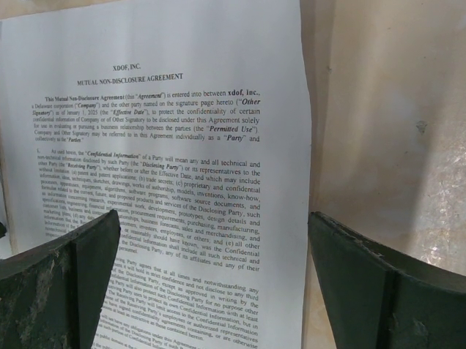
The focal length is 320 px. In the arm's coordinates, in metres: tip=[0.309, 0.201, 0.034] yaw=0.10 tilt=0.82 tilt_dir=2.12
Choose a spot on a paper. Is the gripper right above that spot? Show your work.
Paper: pixel (154, 92)
Where the gripper would land: (230, 209)
Offset right in the picture: about -0.045 m
Offset up in the picture: about 0.061 m
Picture right, in the arm's axes = (cos(yaw), sin(yaw)) = (cos(0.10), sin(0.10)) = (0.995, 0.100)
Picture up, in the arm's axes = (-sin(yaw), cos(yaw)) = (-0.100, 0.995)
Move = offset right * picture right + offset up * picture up = -0.045 * (0.995, 0.100) + 0.061 * (-0.100, 0.995) = (-0.051, 0.056) m
Target = tip + move = (0.309, 0.201) + (-0.051, 0.056) = (0.258, 0.257) m
Length of the move = sqrt((-0.051)^2 + 0.056^2) = 0.076 m
Lined up (within 0.02 m)? 0.076 >= 0.02, so no
